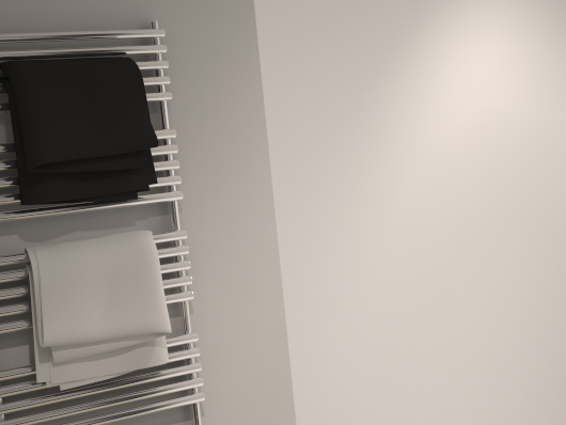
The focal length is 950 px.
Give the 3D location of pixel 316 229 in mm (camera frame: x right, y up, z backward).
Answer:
(161, -81, -4582)

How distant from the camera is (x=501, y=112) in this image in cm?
343

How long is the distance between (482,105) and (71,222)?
1941mm

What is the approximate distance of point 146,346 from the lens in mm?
2034

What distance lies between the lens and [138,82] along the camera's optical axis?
199 cm

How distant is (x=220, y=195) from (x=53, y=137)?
477 mm

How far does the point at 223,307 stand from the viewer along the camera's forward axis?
222 centimetres

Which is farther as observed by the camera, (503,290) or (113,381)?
(503,290)

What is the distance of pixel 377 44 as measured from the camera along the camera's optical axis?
4006 mm

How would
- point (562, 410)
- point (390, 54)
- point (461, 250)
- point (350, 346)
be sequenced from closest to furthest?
1. point (562, 410)
2. point (461, 250)
3. point (390, 54)
4. point (350, 346)

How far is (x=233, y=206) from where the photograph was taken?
7.31 ft

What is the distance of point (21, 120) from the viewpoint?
6.08 ft

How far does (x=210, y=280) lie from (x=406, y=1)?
2.01 meters

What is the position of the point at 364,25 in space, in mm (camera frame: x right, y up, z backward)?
(345, 795, -4065)

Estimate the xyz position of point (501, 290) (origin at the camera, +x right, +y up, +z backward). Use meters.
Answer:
(0.81, -0.29, -3.53)

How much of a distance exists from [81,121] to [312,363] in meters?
3.06

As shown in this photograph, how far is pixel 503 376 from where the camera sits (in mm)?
3576

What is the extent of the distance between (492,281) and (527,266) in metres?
0.19

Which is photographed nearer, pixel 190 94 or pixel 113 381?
pixel 113 381

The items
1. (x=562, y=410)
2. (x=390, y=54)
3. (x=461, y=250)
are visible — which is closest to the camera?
(x=562, y=410)

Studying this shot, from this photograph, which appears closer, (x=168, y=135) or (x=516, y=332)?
(x=168, y=135)

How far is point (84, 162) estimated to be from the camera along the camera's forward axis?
1.92 m

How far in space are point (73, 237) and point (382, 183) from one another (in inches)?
88.3
